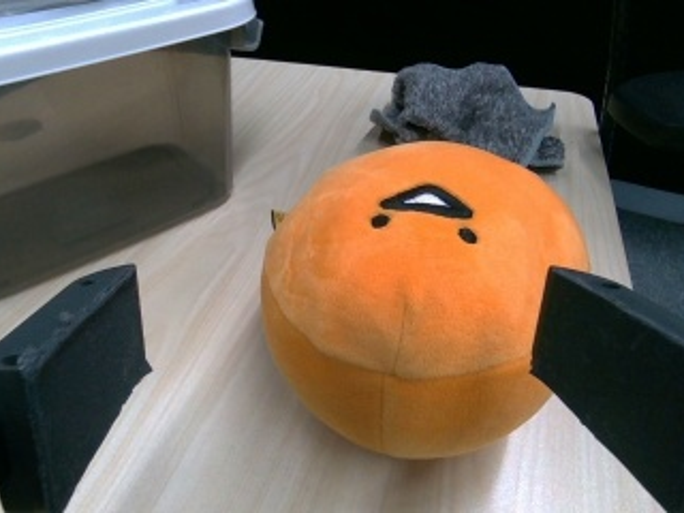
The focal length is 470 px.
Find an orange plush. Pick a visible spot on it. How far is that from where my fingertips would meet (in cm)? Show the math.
Where the fingertips would meet: at (336, 287), depth ≈ 11.4 cm
Orange plush: at (411, 298), depth ≈ 13.1 cm
Ahead = object depth - fingertip depth = 13.1 - 11.4 = 1.7 cm
Right of the fingertips ≈ 2.3 cm
Down from the fingertips ≈ 0.4 cm
Distance = √(ahead² + right² + down²) = √(1.7² + 2.3² + 0.4²) = 2.9 cm
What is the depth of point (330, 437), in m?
0.199
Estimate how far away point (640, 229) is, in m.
1.358
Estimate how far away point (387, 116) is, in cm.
41.1
